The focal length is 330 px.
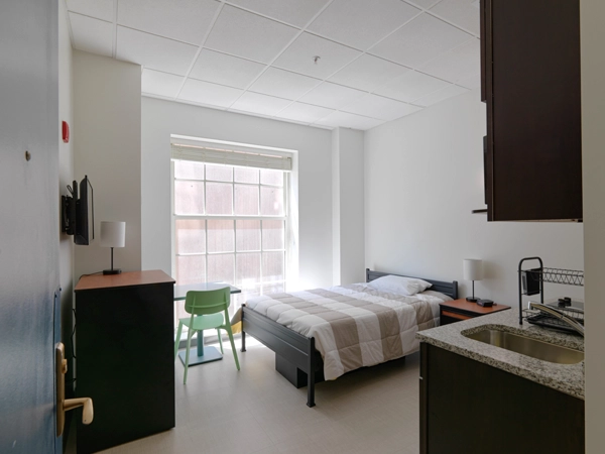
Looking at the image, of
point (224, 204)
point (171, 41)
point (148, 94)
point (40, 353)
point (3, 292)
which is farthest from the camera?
point (224, 204)

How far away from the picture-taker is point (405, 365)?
11.1 feet

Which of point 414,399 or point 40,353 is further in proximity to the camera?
point 414,399

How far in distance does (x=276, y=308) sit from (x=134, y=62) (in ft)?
8.43

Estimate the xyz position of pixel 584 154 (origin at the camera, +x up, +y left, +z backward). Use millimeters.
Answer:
(140, -548, -646)

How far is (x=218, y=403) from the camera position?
2.68m

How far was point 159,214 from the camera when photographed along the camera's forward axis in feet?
12.3

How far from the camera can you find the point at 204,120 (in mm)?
4020

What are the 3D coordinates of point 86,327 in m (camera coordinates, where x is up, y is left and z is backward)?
(-0.62, 1.33, -2.04)

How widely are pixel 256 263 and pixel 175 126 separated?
1997mm

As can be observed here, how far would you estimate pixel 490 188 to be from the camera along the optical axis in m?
1.08

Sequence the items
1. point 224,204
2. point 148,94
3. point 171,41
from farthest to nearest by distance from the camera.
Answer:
1. point 224,204
2. point 148,94
3. point 171,41

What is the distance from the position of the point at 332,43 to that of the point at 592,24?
232cm

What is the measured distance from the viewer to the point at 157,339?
2230mm

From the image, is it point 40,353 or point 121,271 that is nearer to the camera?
point 40,353

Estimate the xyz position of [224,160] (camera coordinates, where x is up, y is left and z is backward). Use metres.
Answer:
(0.84, 0.99, -4.23)

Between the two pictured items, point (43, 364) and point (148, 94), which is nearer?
point (43, 364)

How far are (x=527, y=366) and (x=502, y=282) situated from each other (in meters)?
2.54

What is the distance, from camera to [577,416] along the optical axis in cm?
106

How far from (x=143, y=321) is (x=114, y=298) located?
0.24 m

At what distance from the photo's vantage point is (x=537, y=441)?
1148mm

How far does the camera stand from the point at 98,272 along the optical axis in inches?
108

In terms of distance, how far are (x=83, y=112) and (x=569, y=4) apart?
3156 mm
